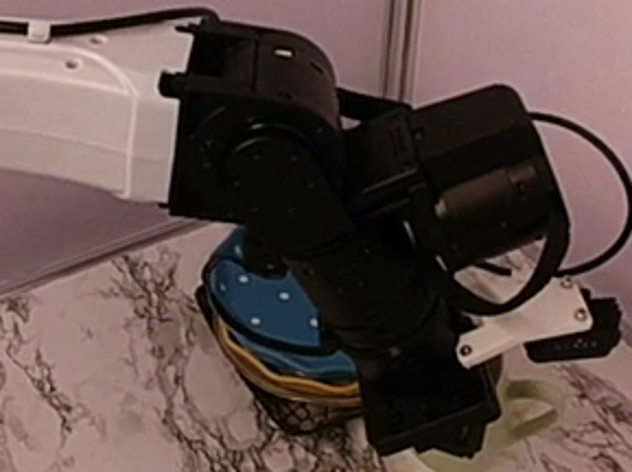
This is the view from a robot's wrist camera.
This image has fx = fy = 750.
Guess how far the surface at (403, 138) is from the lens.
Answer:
31.3cm.
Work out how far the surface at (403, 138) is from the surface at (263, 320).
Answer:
31.0cm.
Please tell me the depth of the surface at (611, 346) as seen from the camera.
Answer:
37.6cm.
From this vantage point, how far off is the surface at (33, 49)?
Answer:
26.3cm.
